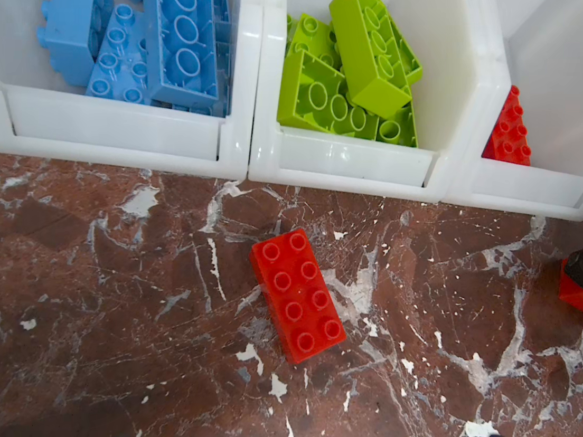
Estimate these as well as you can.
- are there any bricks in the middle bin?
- Yes, the middle bin has bricks in it.
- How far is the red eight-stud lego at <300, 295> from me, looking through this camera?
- approx. 18.9cm
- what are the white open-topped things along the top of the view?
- They're plastic storage bins.
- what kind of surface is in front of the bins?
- It's a reddish-brown, marble-look surface with pale veins and white specks.
